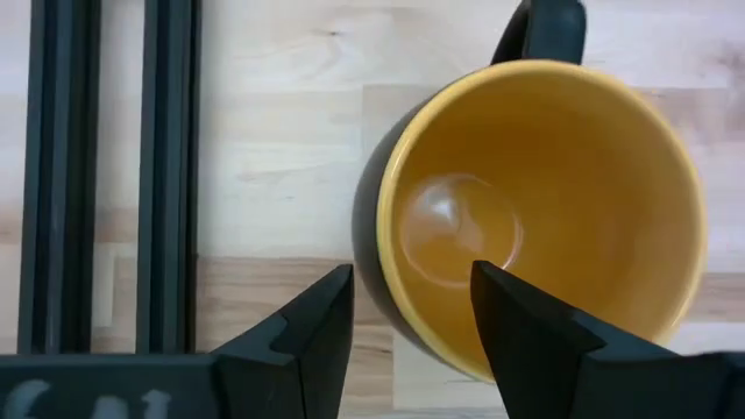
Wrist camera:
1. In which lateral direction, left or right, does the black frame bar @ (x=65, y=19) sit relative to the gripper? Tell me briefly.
Should be left.
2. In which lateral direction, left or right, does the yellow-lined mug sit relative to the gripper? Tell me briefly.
Should be right.
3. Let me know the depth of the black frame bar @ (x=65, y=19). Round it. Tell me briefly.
I'd say 0.20 m.
